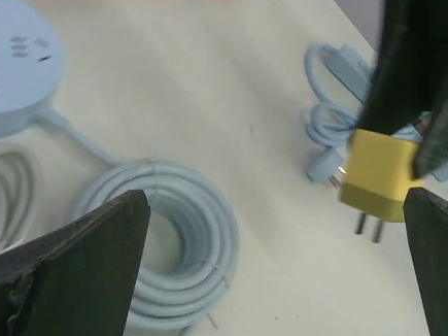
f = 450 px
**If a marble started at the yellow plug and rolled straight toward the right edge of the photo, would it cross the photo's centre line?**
no

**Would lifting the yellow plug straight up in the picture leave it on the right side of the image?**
yes

